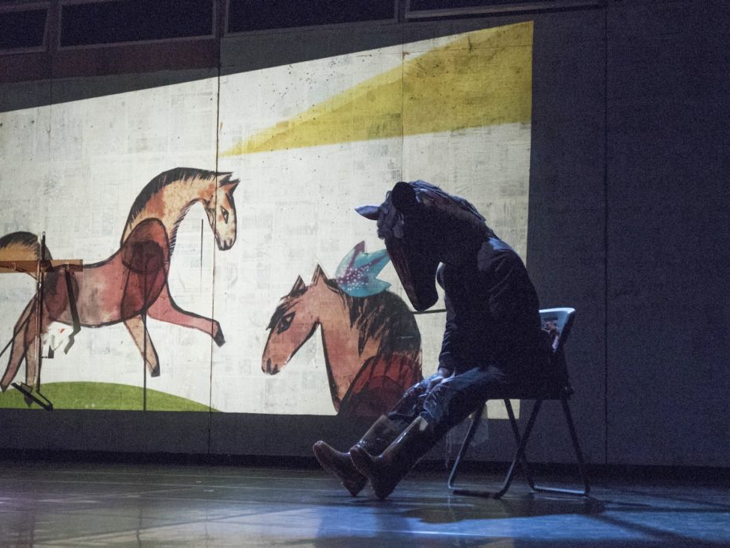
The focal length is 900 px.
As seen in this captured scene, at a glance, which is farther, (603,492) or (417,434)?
(603,492)

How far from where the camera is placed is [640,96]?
225 inches

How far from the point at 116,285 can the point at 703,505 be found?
14.1ft

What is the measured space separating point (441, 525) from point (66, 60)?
5127 millimetres

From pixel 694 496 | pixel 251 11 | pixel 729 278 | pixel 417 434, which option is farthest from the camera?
pixel 251 11

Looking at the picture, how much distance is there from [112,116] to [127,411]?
2.13m

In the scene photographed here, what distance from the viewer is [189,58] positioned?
255 inches

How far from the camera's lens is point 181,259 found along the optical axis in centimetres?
632

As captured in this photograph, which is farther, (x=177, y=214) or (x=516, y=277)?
(x=177, y=214)

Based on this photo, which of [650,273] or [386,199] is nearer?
[386,199]

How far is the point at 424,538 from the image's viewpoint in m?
2.62

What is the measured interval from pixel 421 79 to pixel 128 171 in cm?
222

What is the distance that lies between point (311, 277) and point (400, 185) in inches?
98.2

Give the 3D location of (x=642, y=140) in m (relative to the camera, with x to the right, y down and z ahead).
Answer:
(1.76, -0.85, 5.67)

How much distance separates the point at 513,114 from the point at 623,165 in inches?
30.6

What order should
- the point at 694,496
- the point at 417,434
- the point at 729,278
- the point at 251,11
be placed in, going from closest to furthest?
the point at 417,434 < the point at 694,496 < the point at 729,278 < the point at 251,11

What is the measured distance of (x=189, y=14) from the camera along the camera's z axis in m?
6.53

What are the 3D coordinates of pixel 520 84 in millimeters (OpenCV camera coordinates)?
(1019, -1237, 5874)

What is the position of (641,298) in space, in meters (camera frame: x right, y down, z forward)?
(1.72, 0.15, 5.57)

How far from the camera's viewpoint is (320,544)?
2.52 metres

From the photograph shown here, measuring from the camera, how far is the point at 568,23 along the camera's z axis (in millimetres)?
5837

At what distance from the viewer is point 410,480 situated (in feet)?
16.0

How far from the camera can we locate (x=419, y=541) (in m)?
2.56
